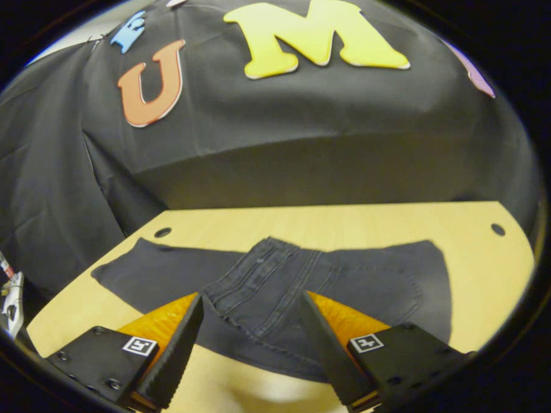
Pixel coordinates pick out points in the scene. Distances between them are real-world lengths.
The point at (156, 163) lies at a distance from the point at (205, 228) of about 31.2 centimetres.
In camera coordinates, the point at (205, 118) has a depth of 44.9 centimetres.
From the viewpoint of this photo, the point at (156, 163) is 54.8 centimetres away.
